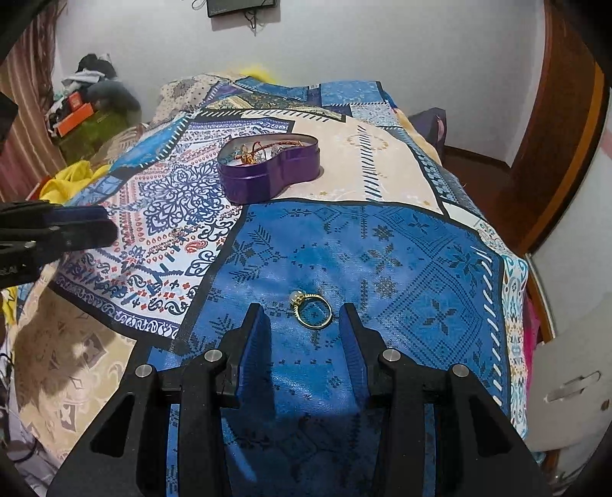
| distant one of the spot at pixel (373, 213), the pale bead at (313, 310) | spot at pixel (373, 213) |
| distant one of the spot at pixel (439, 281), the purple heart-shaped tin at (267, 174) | purple heart-shaped tin at (267, 174) |
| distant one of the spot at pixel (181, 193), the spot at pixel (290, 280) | spot at pixel (181, 193) |
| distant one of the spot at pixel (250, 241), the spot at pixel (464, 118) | spot at pixel (464, 118) |
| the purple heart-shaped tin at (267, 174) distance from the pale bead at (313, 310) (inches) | 4.5 |
